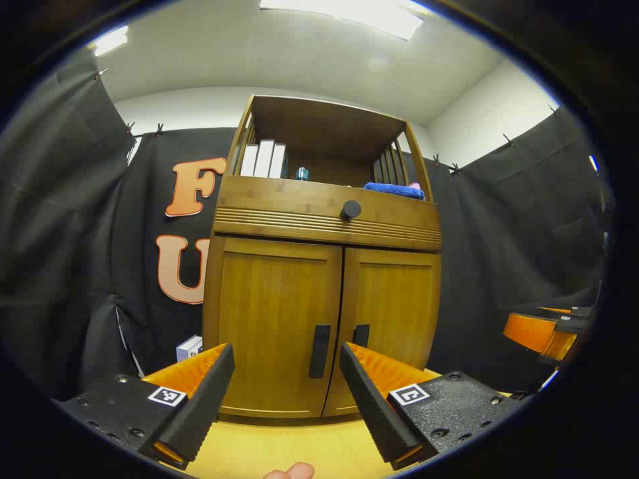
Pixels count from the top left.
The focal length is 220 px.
Relative to the camera, the shoe cabinet at pixel (323, 293) sits at a depth of 44 centimetres.
The point at (321, 238) appears at a camera distance of 45 centimetres.
The point at (260, 166) and the point at (401, 339) differ in depth, and the closer of them is the point at (401, 339).
Looking through the camera, the point at (355, 202) is about 44 centimetres away.
Ranking the point at (218, 169) and the point at (240, 98) by depth, the farther comes out as the point at (240, 98).
